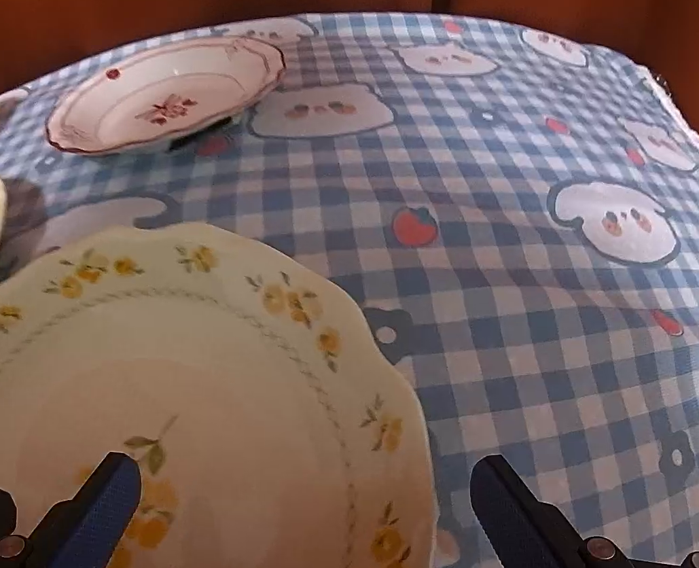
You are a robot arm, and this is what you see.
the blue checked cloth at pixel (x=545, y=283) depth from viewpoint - 195 millimeters
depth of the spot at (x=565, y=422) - 153 millimeters
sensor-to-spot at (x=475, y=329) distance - 177 millimeters
